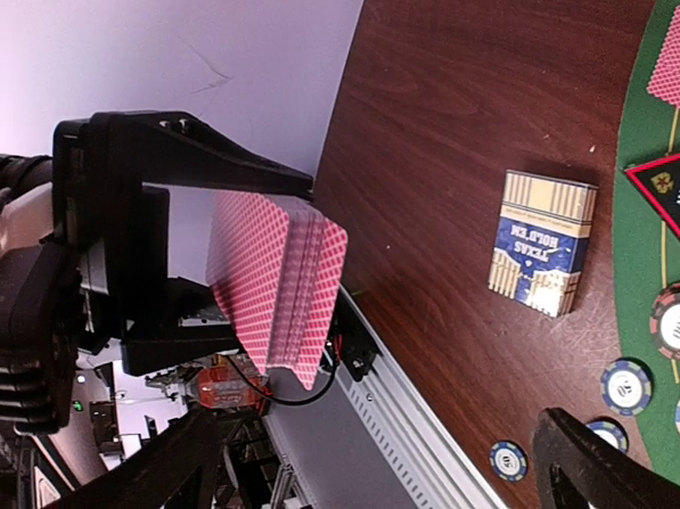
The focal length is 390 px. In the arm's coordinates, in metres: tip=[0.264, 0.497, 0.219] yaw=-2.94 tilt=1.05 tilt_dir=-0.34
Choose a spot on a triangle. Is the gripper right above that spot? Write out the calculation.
Triangle: at (672, 181)
Going straight down, the gripper lands at: (636, 323)
Error right in the image: about 0.031 m
Error up in the image: about 0.085 m
Image right, in the arm's axes = (cos(yaw), sin(yaw)) = (cos(-2.94), sin(-2.94)) = (-0.980, -0.200)
Image up, in the arm's axes = (-sin(yaw), cos(yaw)) = (0.200, -0.980)
Move = error right * image right + error up * image up = 0.031 * (-0.980, -0.200) + 0.085 * (0.200, -0.980) = (-0.013, -0.089) m
Goal = tip + move = (0.264, 0.497) + (-0.013, -0.089) = (0.251, 0.408) m
Length of the move = sqrt((-0.013)^2 + (-0.089)^2) = 0.090 m
Lined up (within 0.02 m)? 0.090 >= 0.02, so no
